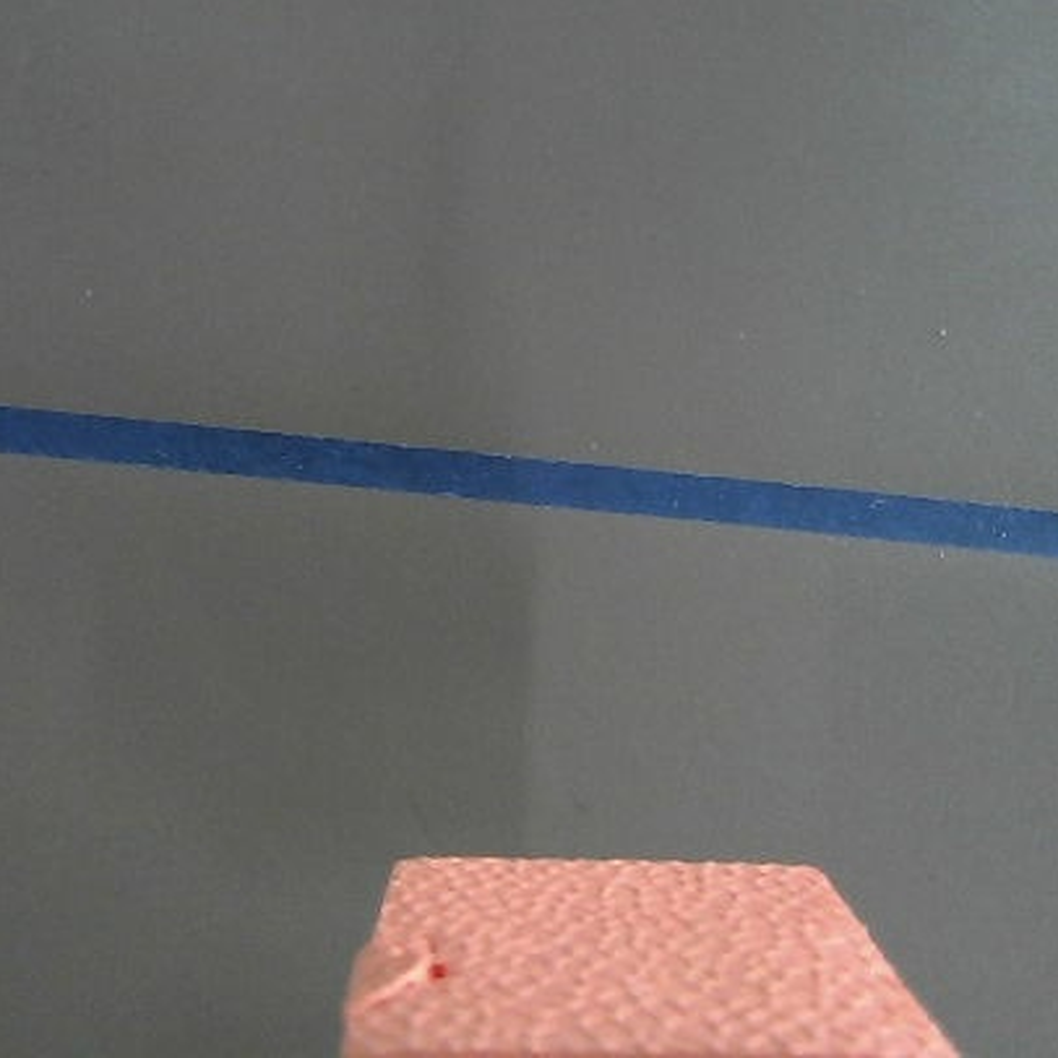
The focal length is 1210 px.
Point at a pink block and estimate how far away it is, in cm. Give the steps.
Position in the image: (499, 955)
Edges: (360, 957), (882, 957)
Apparent size = 882 - 360 = 522 px
True size ≈ 5.6 cm
Distance = focal length · true size / apparent size = 1210 · 5.6 / 522 = 13.0 cm
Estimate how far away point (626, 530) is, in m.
0.25
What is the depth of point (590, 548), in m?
0.25
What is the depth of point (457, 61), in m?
0.26
